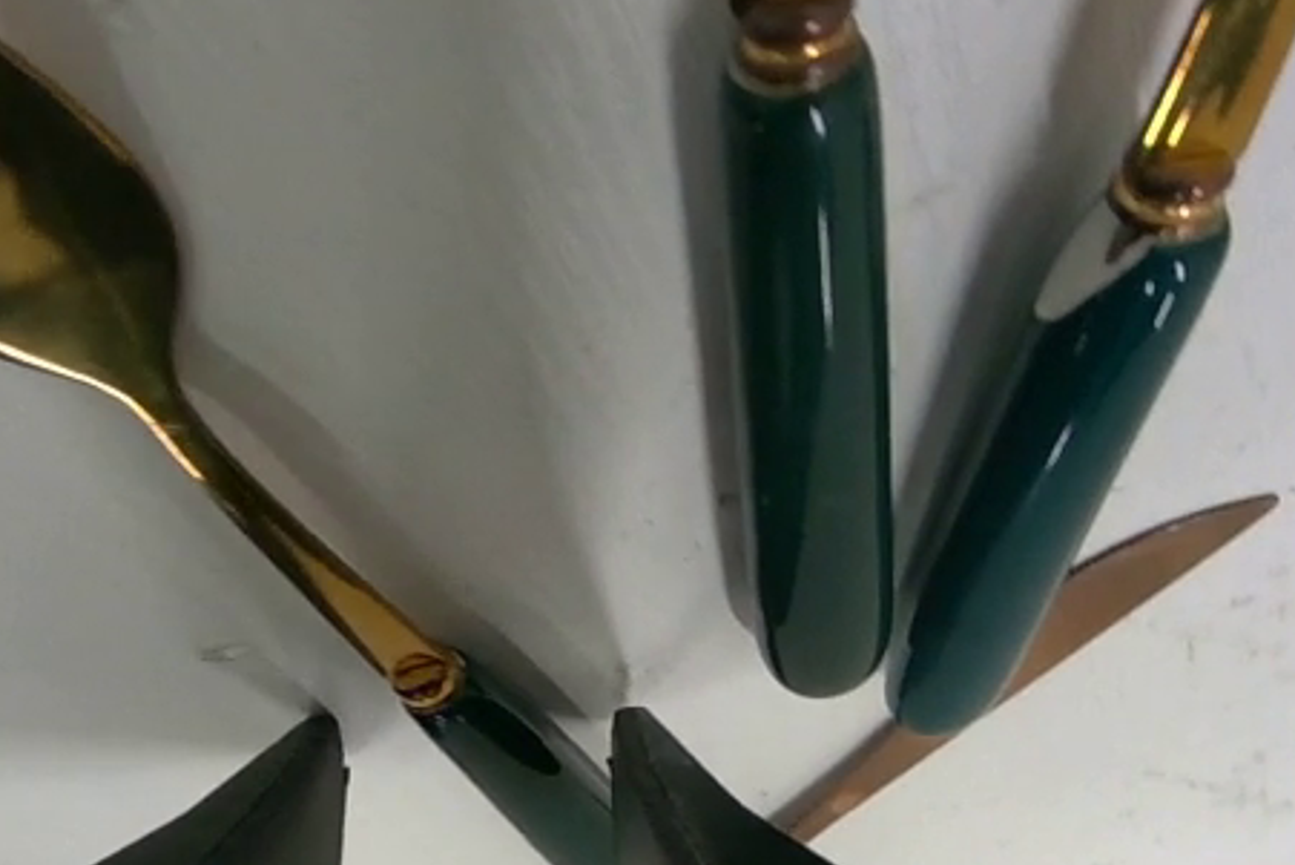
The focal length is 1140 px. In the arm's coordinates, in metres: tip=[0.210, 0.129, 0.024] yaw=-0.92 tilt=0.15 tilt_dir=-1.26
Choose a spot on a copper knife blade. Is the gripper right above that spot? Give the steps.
Copper knife blade: at (1158, 558)
Going straight down, the gripper lands at: (476, 735)
Offset right in the image: about 0.085 m
Offset up in the image: about 0.021 m
Image right, in the arm's axes = (cos(yaw), sin(yaw)) = (cos(-0.92), sin(-0.92)) = (0.606, -0.796)
Image up, in the arm's axes = (-sin(yaw), cos(yaw)) = (0.796, 0.606)
Move = offset right * image right + offset up * image up = 0.085 * (0.606, -0.796) + 0.021 * (0.796, 0.606) = (0.068, -0.055) m
New position = tip + move = (0.210, 0.129) + (0.068, -0.055) = (0.278, 0.074) m
Distance to move = sqrt(0.068^2 + (-0.055)^2) = 0.087 m
Lined up (within 0.02 m)? 0.087 >= 0.02, so no
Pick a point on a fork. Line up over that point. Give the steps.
Fork: at (24, 237)
Going straight down, the gripper lands at: (476, 735)
Offset right in the image: about -0.030 m
Offset up in the image: about 0.081 m
Image right, in the arm's axes = (cos(yaw), sin(yaw)) = (cos(-0.92), sin(-0.92)) = (0.606, -0.796)
Image up, in the arm's axes = (-sin(yaw), cos(yaw)) = (0.796, 0.606)
Move = offset right * image right + offset up * image up = -0.030 * (0.606, -0.796) + 0.081 * (0.796, 0.606) = (0.046, 0.073) m
New position = tip + move = (0.210, 0.129) + (0.046, 0.073) = (0.256, 0.202) m
Distance to move = sqrt(0.046^2 + 0.073^2) = 0.086 m
Already lined up (within 0.02 m)? 0.086 >= 0.02, so no
